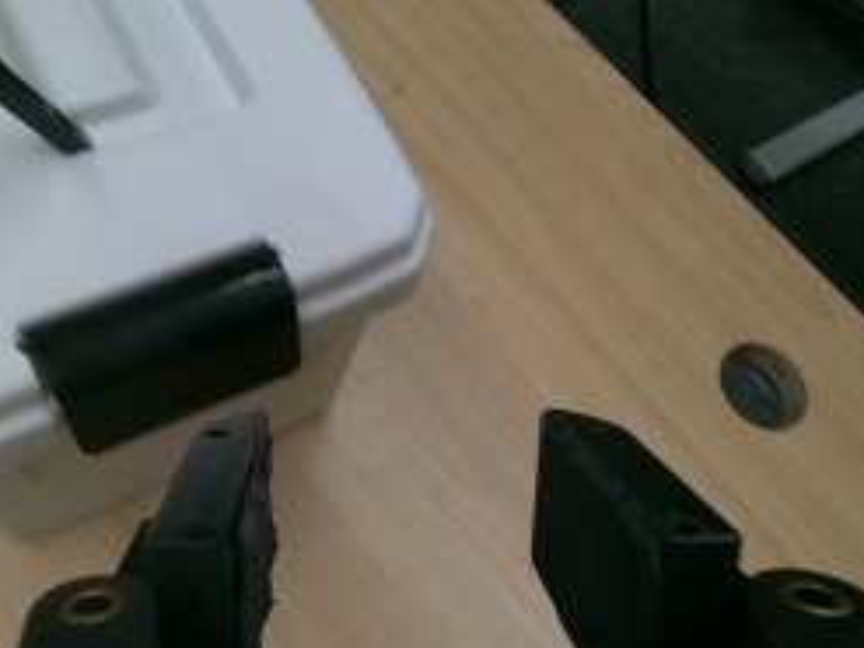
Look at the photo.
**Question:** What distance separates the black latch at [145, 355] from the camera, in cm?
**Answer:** about 18.1 centimetres

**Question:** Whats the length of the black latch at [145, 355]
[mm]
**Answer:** about 63 millimetres

